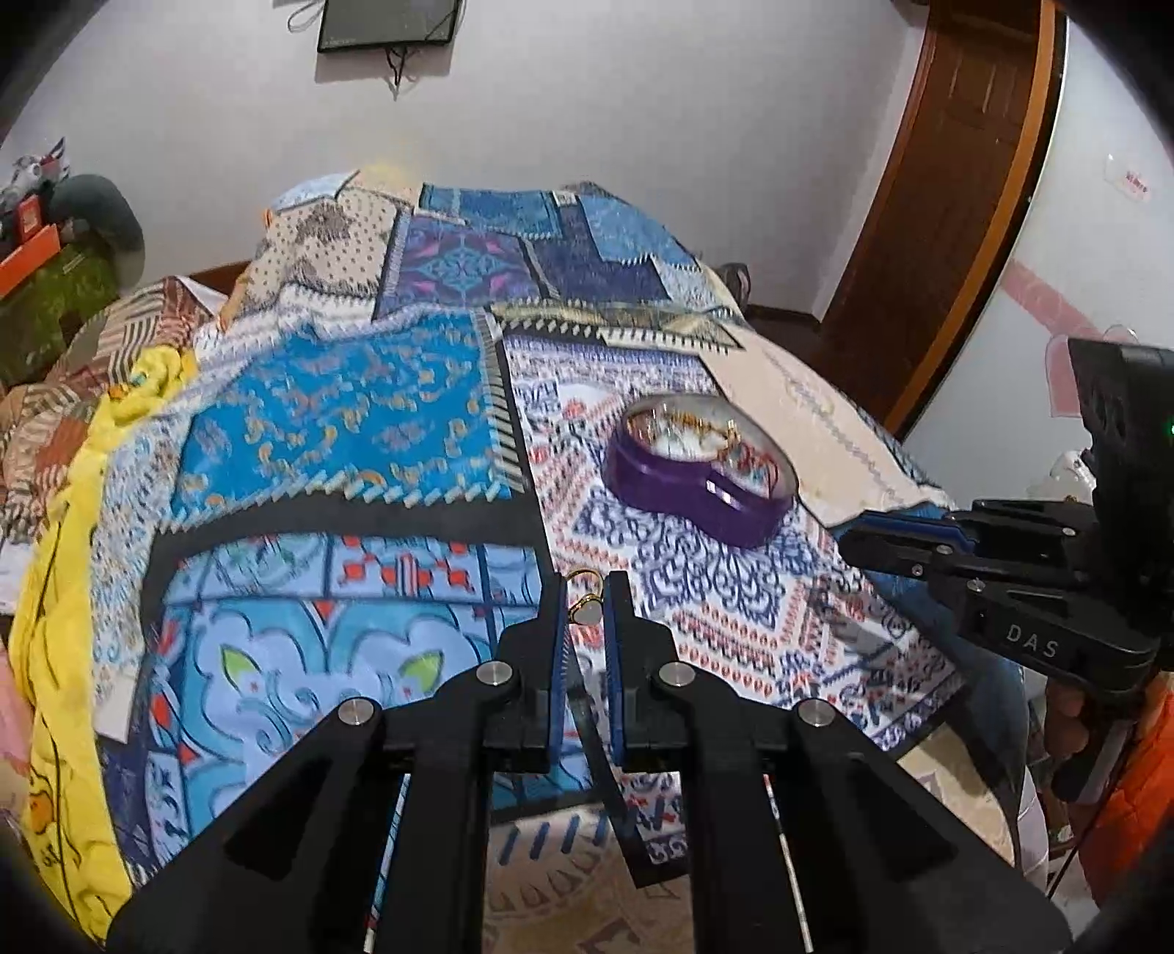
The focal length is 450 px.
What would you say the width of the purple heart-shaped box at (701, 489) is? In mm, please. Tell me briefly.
The purple heart-shaped box at (701, 489): about 99 mm.

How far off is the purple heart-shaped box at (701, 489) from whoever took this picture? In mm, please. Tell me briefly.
Looks like 214 mm.

